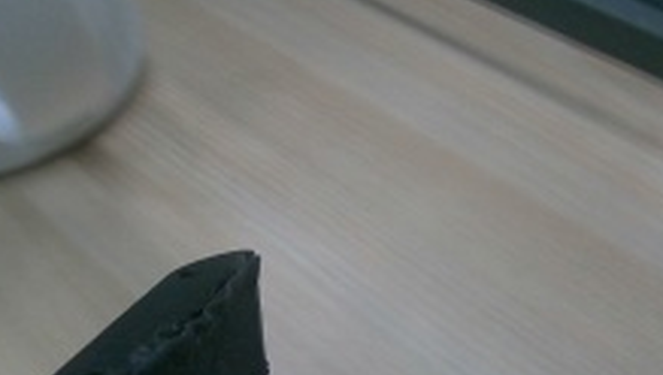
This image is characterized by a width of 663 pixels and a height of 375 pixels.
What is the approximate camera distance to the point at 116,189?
0.185 metres

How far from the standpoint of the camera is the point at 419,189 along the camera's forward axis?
0.555 feet

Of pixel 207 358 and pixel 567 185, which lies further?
pixel 567 185

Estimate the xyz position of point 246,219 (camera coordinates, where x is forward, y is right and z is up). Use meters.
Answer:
(0.172, -0.020, -0.008)

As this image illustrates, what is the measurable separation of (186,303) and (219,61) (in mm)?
144

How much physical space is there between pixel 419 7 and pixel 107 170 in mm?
108

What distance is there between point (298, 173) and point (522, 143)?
6.1 cm

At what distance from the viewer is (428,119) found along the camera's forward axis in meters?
0.185

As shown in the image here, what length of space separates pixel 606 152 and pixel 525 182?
0.025 metres

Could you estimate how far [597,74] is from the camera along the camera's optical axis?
0.188 m

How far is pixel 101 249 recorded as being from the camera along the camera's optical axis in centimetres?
17.3

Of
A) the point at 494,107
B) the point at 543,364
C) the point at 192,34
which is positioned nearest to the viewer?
the point at 543,364

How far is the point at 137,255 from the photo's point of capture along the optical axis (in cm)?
16.9

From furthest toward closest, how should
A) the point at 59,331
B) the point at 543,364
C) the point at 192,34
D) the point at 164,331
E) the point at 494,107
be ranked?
the point at 192,34 → the point at 494,107 → the point at 59,331 → the point at 543,364 → the point at 164,331

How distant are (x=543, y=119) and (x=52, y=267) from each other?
0.429 feet

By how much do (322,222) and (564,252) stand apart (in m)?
0.060

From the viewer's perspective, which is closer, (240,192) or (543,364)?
(543,364)

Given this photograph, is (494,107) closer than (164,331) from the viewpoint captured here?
No

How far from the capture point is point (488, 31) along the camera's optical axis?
0.680 ft

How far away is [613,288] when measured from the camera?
0.141 meters

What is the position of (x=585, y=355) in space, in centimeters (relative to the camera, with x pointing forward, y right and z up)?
(13.2, 5.4, -3.6)

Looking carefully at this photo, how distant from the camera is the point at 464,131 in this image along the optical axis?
18.0 cm

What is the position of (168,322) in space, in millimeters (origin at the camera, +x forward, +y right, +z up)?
(77, -18, -15)
